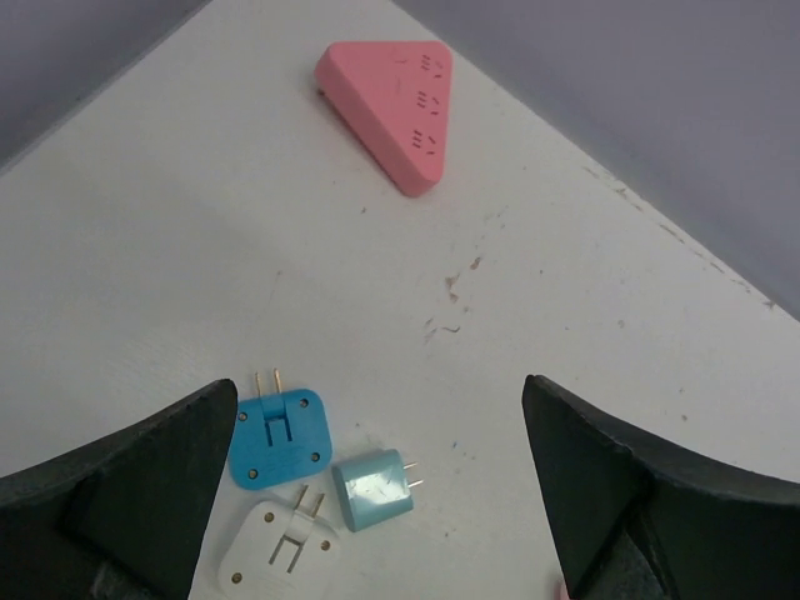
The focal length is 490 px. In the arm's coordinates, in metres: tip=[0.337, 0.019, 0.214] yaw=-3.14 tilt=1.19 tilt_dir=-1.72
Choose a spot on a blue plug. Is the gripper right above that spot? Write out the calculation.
Blue plug: pixel (280, 435)
Going straight down, the gripper lands at: (290, 428)
Error right in the image: about -0.006 m
Error up in the image: about -0.004 m
Image right, in the arm's axes = (cos(yaw), sin(yaw)) = (cos(-3.14), sin(-3.14)) = (-1.000, -0.002)
Image up, in the arm's axes = (-sin(yaw), cos(yaw)) = (0.002, -1.000)
Move = error right * image right + error up * image up = -0.006 * (-1.000, -0.002) + (-0.004) * (0.002, -1.000) = (0.006, 0.004) m
Target = tip + move = (0.337, 0.019) + (0.006, 0.004) = (0.343, 0.023) m
Distance to move = sqrt(0.006^2 + 0.004^2) = 0.007 m
Lined up (within 0.02 m)? 0.007 < 0.02, so yes
